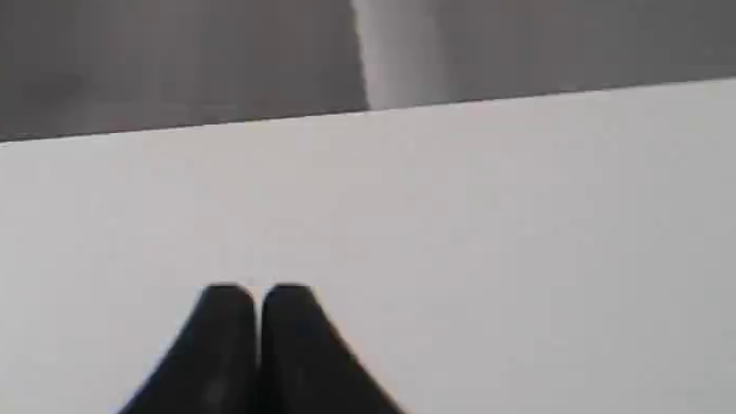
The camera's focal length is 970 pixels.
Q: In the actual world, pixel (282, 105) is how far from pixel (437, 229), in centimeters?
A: ~81.3 centimeters
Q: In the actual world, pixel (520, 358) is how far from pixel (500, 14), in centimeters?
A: ~66.0 centimeters
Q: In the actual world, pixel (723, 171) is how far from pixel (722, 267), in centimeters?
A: ~4.7 centimeters
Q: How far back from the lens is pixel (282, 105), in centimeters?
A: ~112.8 centimeters
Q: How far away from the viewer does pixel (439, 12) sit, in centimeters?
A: ~91.3 centimeters
